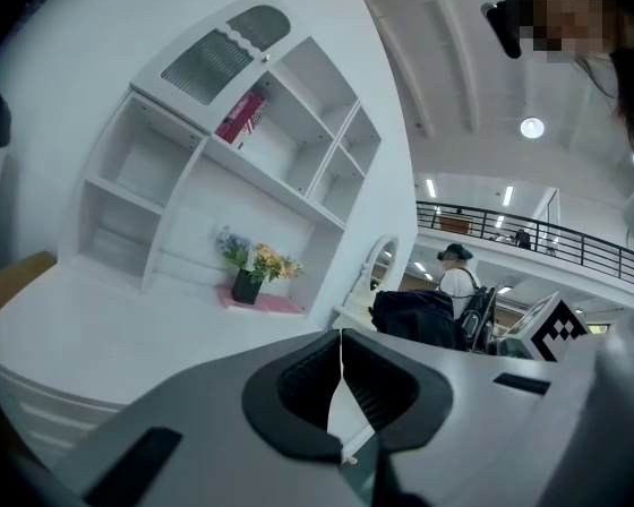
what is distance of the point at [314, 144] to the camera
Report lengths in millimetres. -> 761 mm
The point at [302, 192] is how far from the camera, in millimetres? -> 688 mm
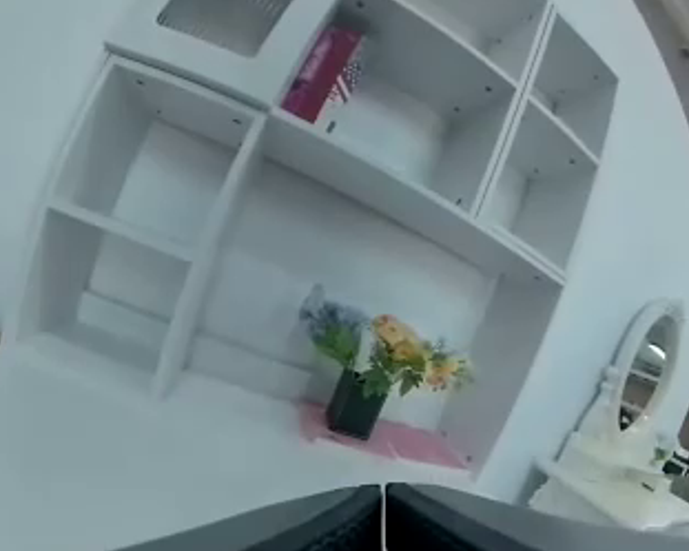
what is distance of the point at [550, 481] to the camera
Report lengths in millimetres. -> 920 mm
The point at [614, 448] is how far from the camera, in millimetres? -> 1026 mm
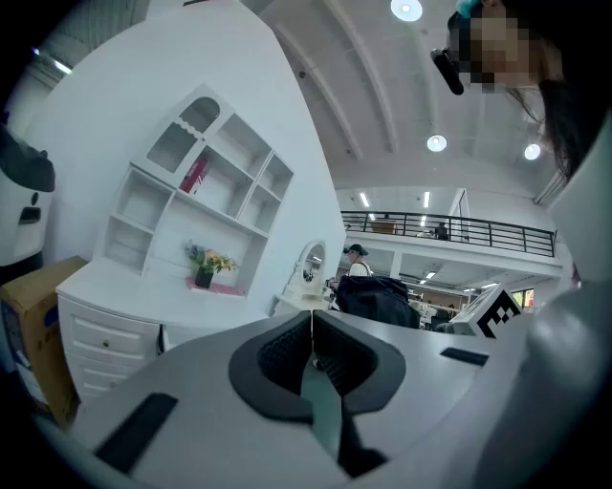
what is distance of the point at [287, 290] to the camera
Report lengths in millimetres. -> 1651 mm
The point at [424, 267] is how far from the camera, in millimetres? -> 4554 mm
